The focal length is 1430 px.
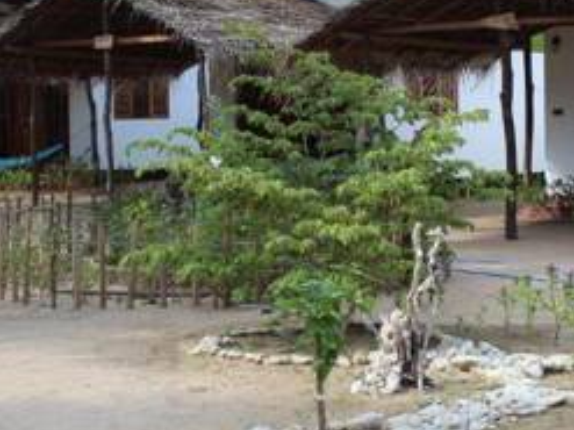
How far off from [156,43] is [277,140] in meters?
7.78

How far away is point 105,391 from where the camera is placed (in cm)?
764

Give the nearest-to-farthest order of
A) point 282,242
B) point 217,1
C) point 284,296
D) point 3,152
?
1. point 284,296
2. point 282,242
3. point 217,1
4. point 3,152

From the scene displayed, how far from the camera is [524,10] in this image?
1520cm

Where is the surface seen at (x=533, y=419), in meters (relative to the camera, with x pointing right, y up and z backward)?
(1.12, -0.93, -6.54)

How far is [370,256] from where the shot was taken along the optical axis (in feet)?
27.2

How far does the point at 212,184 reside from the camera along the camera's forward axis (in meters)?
8.37

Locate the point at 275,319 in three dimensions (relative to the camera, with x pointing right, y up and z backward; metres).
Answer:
(-0.07, -0.64, -8.82)

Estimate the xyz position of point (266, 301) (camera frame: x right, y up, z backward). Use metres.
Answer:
(-0.14, -0.60, -10.16)

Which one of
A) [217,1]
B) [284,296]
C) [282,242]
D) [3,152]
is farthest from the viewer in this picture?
[3,152]

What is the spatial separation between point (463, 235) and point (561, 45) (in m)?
3.74

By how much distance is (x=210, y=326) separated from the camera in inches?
376

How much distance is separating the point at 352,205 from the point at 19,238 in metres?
3.63

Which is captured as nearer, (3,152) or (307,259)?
(307,259)

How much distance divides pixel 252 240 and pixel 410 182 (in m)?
1.25

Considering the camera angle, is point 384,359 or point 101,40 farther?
point 101,40

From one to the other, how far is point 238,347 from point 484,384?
1847 millimetres

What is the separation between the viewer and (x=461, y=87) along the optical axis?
21.8 metres

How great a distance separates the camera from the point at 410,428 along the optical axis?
6.31 meters

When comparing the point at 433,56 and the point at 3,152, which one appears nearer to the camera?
the point at 433,56

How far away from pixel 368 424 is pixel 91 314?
4.30 meters

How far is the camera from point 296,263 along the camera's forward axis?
337 inches

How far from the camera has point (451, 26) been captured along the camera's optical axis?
15.1 meters
